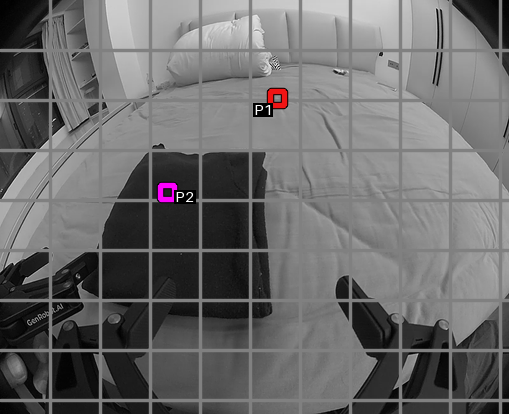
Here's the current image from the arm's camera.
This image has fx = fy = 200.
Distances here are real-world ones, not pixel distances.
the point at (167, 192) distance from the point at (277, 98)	569 millimeters.
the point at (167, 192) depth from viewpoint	249 millimeters.
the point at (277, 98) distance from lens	601 millimeters.
